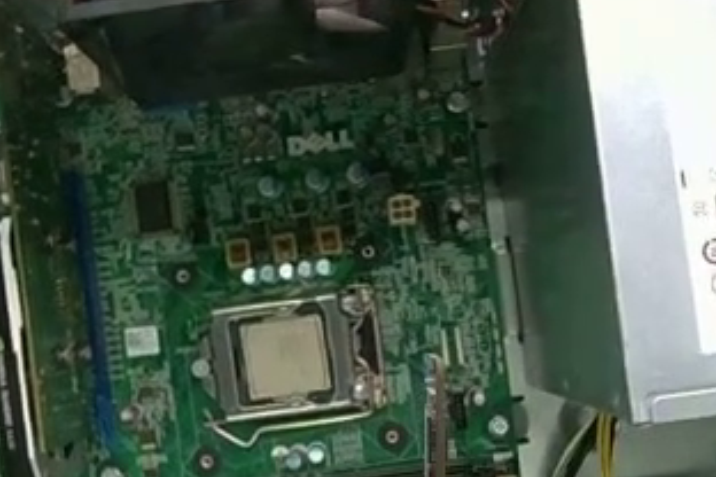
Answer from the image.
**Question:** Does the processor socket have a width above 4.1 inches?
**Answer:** nope

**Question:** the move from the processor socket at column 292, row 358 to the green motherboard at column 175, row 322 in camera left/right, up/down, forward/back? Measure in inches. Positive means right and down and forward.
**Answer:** [-1.9, -0.6, 0.2]

